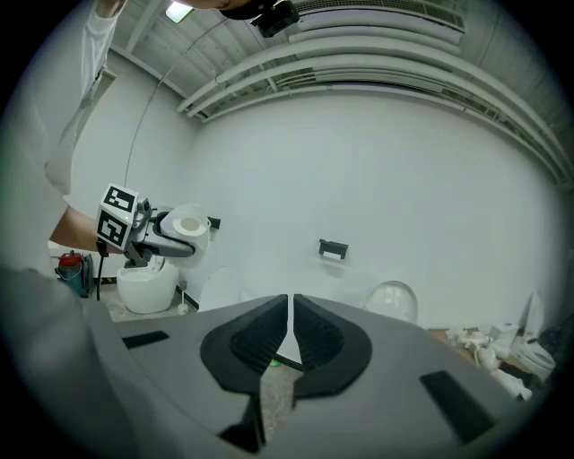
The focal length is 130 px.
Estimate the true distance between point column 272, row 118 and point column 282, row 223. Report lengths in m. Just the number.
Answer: 1.181
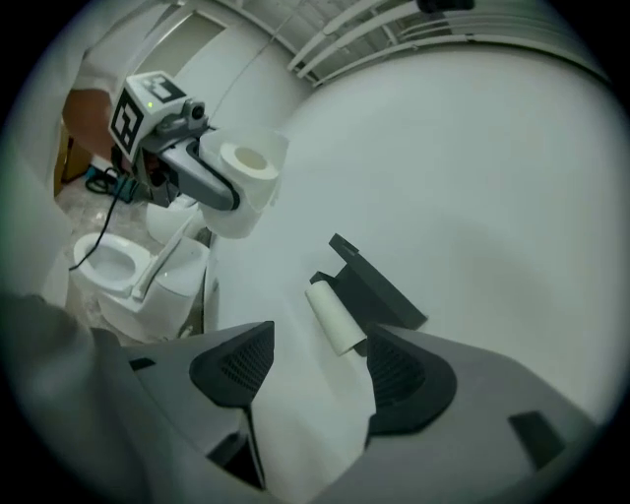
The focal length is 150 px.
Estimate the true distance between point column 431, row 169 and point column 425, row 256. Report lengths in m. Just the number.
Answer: 0.188
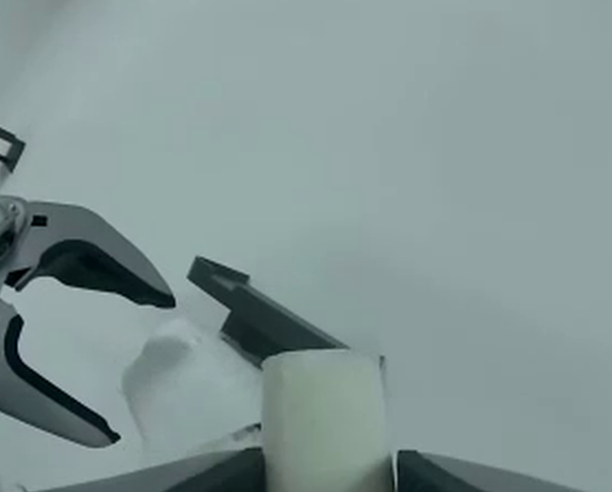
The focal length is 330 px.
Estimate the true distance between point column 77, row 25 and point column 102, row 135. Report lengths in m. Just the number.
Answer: 0.880
